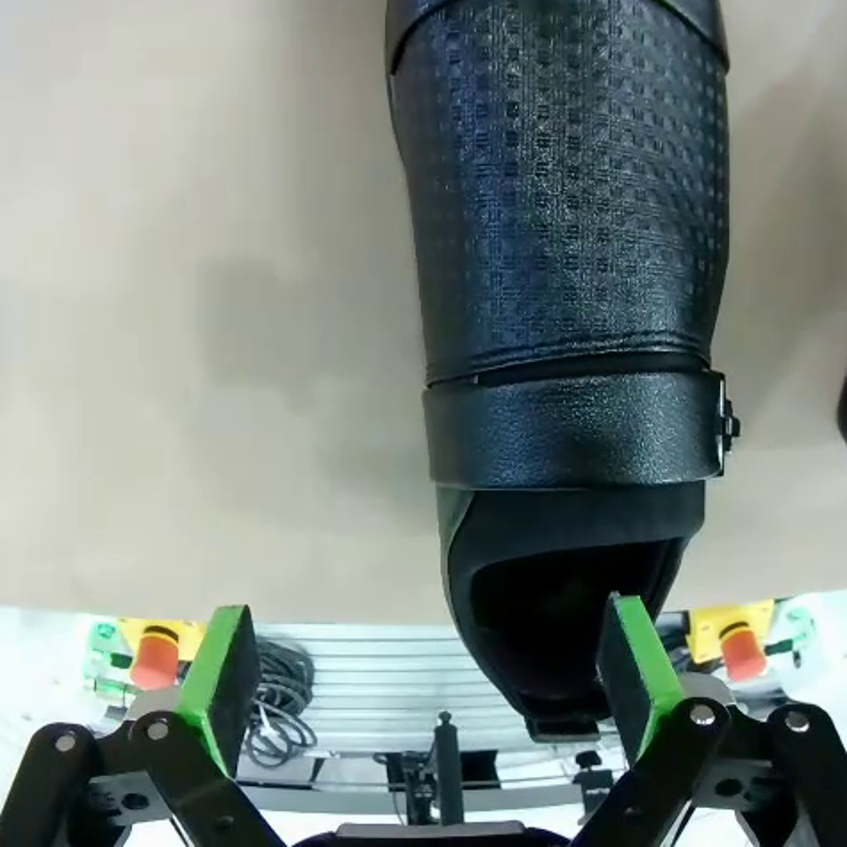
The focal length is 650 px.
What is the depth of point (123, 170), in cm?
16.6
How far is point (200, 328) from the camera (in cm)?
20.5
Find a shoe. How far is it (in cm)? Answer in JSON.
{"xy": [560, 115], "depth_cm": 11.4}
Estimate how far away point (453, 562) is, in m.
0.148
